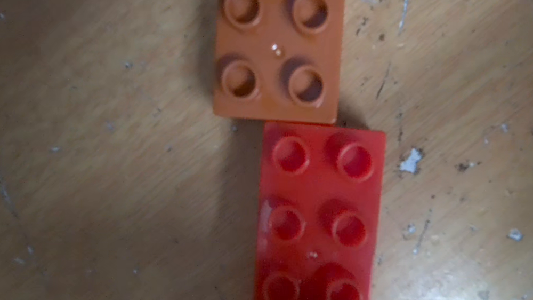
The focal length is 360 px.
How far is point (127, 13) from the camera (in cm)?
9.8
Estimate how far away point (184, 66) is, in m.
0.100
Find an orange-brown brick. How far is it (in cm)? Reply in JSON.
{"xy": [279, 22], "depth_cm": 8.2}
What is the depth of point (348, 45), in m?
0.099
